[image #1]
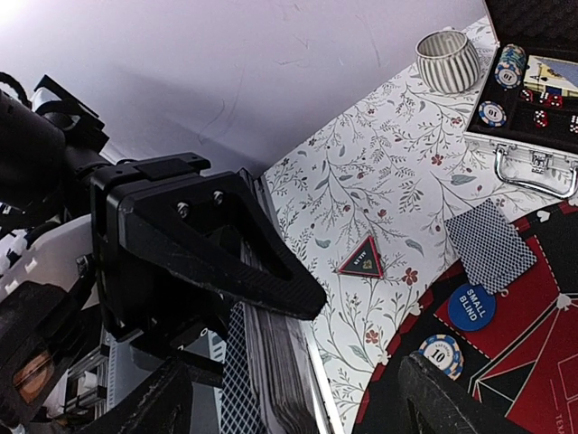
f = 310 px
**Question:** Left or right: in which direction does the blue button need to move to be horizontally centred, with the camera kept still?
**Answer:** left

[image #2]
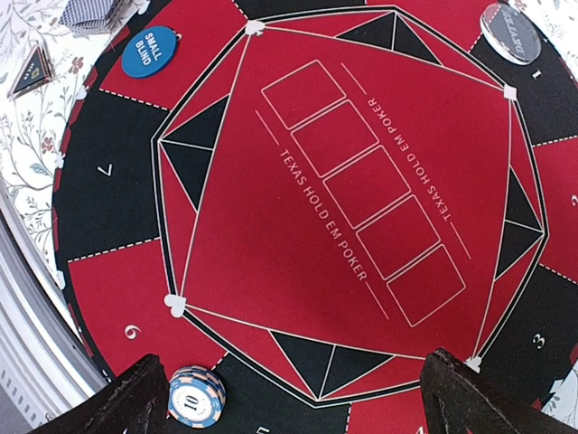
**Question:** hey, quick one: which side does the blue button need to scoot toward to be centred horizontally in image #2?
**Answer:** right

